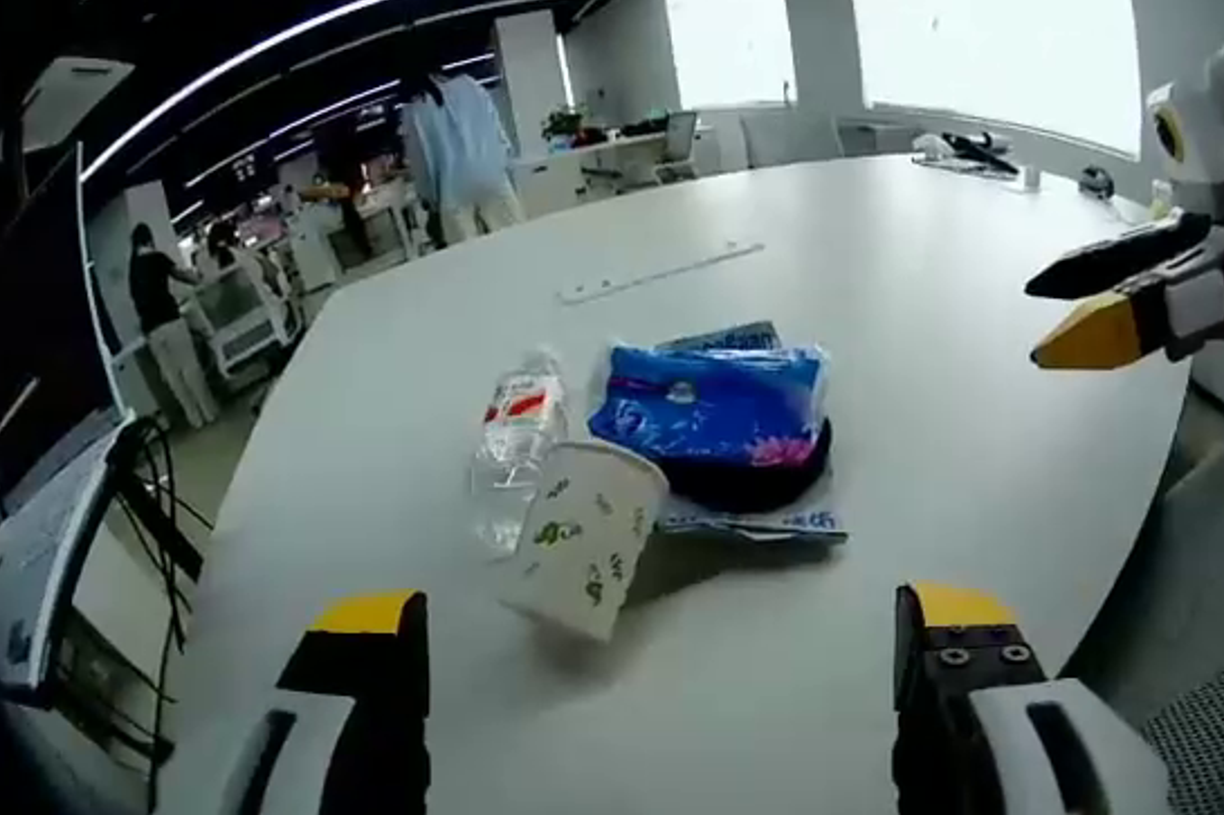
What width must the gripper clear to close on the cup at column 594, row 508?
5.3 cm.
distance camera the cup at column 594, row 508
19.5 cm.
